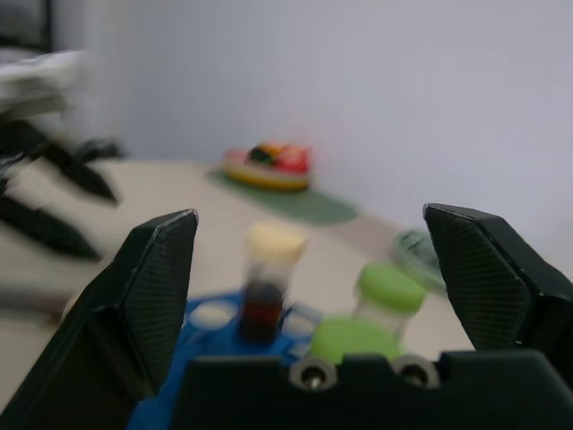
Estimate the distance from the camera to pixel (95, 362).
(a) 6 cm
(b) 3 cm
(c) 1 cm
(d) 12 cm
a
Distance between pixel (146, 258) and pixel (523, 305) please
(a) 11 cm
(b) 17 cm
(c) 7 cm
c
Can you tell me whether pixel (241, 416) or pixel (493, 281) is closer to the camera?
(a) pixel (493, 281)
(b) pixel (241, 416)
b
How far from the camera would you say pixel (146, 258) is?
(a) 13 cm
(b) 25 cm
(c) 7 cm
c
How far does the camera sit from pixel (145, 366)?
(a) 7 cm
(b) 4 cm
a
How far off is pixel (523, 305) from whoever took this picture?
(a) 6 cm
(b) 27 cm
(c) 13 cm
a
